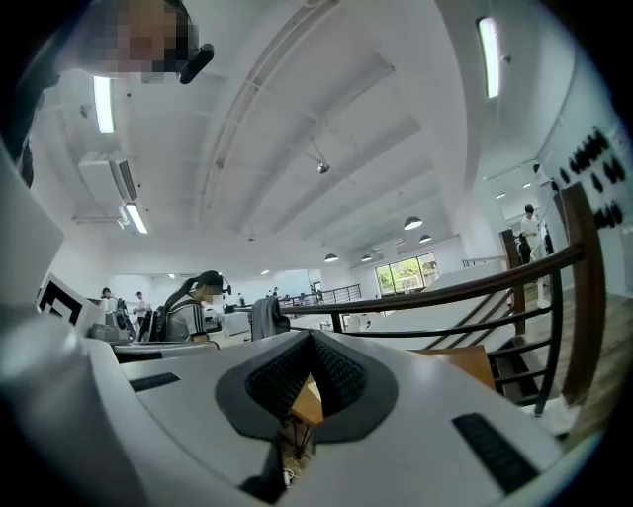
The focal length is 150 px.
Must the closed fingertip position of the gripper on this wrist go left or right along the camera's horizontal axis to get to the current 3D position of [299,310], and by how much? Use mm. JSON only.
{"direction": "left", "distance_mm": 117}

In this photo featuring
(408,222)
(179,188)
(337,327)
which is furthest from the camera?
(408,222)

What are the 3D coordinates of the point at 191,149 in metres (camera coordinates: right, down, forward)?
(-1.955, -1.786, 1.709)

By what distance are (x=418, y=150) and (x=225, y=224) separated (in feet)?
18.163

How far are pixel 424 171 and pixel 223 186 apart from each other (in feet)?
16.504

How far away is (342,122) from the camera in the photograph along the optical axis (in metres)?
1.986

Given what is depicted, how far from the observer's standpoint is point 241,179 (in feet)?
9.212

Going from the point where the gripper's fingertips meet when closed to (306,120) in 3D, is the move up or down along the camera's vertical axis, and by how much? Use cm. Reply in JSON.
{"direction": "up", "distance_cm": 227.3}

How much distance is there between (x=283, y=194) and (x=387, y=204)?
130.02 inches

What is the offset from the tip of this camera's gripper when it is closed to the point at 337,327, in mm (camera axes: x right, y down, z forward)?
(224, 509, 1037)

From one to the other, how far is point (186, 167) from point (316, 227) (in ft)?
13.926

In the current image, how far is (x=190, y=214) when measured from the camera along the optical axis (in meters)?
3.229

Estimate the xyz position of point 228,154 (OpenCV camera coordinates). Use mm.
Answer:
(-1349, -1698, 1980)

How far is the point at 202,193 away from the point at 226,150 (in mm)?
1374

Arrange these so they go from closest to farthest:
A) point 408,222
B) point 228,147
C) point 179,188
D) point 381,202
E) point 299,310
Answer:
point 299,310, point 228,147, point 179,188, point 408,222, point 381,202

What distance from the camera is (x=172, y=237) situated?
142.22 inches

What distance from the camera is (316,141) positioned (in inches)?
90.33

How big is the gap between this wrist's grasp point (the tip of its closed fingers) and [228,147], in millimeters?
2850

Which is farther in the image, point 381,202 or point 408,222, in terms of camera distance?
point 381,202

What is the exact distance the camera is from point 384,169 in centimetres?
312.8

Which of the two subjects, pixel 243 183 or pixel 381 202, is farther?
pixel 381 202

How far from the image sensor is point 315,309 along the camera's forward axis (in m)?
1.323

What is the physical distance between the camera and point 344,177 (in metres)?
3.265

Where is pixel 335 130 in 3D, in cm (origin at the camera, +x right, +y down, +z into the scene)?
(43.2, -224.8, 212.8)

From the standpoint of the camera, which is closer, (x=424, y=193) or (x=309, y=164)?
(x=309, y=164)

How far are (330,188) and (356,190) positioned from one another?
2.562 feet

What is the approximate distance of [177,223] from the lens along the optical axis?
3.323m
